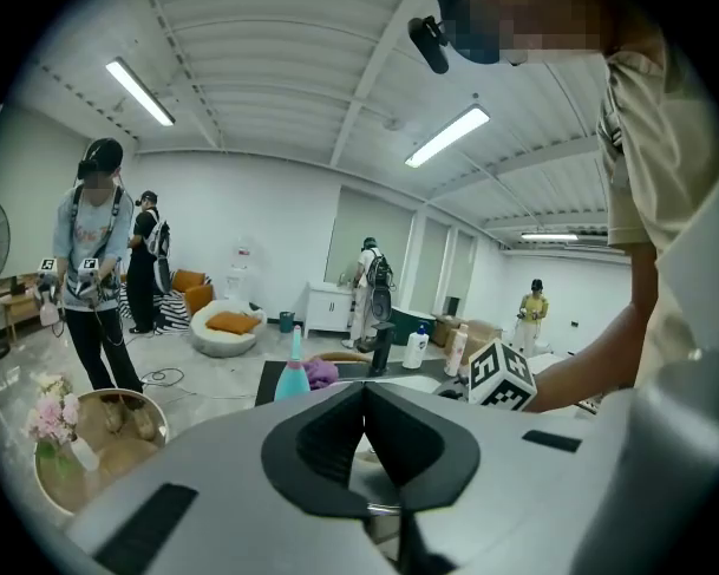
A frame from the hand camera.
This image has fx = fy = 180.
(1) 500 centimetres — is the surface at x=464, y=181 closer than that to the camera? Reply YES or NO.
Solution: YES.
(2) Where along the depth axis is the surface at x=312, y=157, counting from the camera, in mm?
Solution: ~2425 millimetres.
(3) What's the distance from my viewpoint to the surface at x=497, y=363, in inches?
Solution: ~6.7 inches.
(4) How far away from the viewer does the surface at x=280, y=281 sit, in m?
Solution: ~2.771 metres.
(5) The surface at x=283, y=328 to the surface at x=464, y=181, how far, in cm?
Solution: ~362.7 centimetres.
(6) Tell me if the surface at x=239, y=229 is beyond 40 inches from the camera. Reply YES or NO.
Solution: YES.
